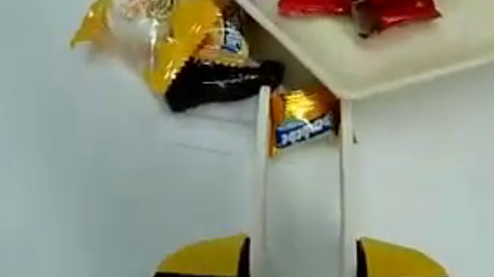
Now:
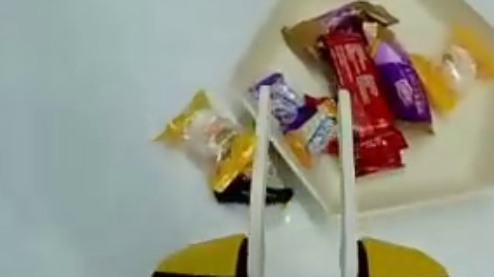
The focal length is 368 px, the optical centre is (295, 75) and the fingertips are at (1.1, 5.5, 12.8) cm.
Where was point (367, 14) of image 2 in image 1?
out of view
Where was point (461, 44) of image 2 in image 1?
out of view
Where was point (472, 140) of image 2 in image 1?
out of view
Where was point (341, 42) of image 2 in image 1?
out of view
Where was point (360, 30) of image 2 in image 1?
out of view
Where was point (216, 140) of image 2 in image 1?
[148, 14]
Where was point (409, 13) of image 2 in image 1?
out of view
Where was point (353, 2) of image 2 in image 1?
out of view
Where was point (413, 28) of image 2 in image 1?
out of view
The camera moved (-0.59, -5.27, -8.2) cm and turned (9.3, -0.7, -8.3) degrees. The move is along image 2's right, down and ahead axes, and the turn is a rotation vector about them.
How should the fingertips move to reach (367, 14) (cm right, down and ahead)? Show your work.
In image 1: out of view, so can't triangulate
Depth by eye ~ 27.6 cm
Right of the camera ~ 5.5 cm
Down from the camera ~ -4.7 cm
From the fingertips = (right, down, depth) - fingertips = (5.5, -4.7, 27.6) - (1.1, 5.5, 12.8) = (4.4, -10.2, 14.8) cm
Would closing now pinch that exact spot? no
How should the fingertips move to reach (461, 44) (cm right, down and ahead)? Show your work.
In image 1: out of view, so can't triangulate
Depth by eye ~ 27.8 cm
Right of the camera ~ 13.6 cm
Down from the camera ~ -2.5 cm
From the fingertips = (right, down, depth) - fingertips = (13.6, -2.5, 27.8) - (1.1, 5.5, 12.8) = (12.5, -8.0, 15.0) cm
Would closing now pinch that exact spot? no
